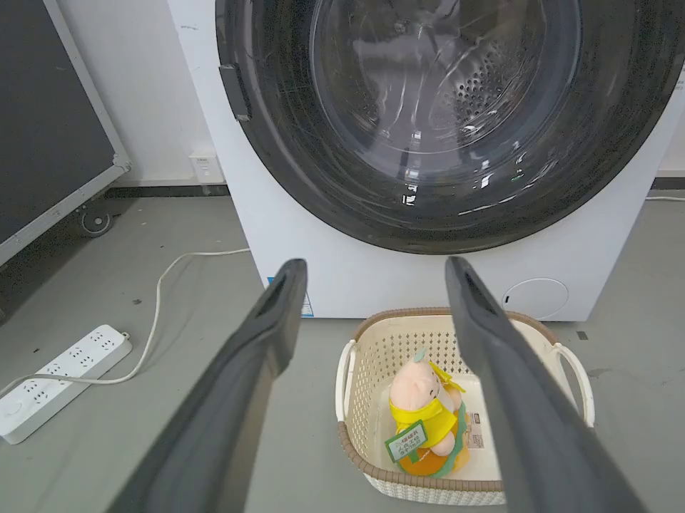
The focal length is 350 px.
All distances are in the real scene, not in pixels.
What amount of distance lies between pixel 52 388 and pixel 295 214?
56.7 cm

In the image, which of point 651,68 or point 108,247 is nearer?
point 651,68

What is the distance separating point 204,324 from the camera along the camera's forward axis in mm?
794

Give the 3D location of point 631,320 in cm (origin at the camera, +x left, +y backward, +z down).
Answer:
(-58.0, -62.9, 13.1)

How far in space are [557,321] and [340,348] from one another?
0.422 m

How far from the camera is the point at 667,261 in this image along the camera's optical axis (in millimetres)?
725

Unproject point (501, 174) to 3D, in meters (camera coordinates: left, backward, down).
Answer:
(-0.209, -0.436, -0.108)

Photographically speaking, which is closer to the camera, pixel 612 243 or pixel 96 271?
pixel 612 243

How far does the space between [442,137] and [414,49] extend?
0.118 m

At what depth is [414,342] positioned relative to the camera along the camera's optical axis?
56.2cm

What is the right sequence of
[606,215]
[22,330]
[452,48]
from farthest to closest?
[22,330]
[606,215]
[452,48]

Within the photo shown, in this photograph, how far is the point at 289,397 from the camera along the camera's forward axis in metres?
0.625

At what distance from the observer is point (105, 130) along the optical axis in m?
1.082

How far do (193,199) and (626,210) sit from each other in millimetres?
1246

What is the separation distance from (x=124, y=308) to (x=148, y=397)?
0.954 feet

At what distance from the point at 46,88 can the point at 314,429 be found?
1.034m

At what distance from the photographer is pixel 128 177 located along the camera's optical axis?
127.3 centimetres

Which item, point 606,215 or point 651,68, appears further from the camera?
point 606,215

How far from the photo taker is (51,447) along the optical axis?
0.627m

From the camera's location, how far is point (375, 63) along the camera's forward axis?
431 millimetres

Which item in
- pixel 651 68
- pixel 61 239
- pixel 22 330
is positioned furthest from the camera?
pixel 61 239

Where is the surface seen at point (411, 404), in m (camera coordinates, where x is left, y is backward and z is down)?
(-0.086, -0.434, 0.187)

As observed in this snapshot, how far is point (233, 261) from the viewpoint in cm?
95.6
